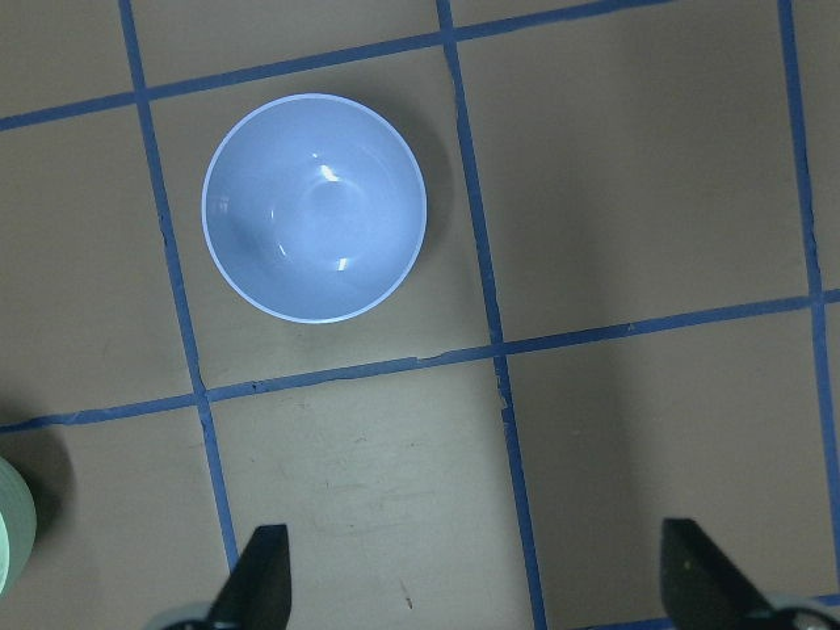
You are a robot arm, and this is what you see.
Across, is the blue bowl bigger than 0.2 m?
no
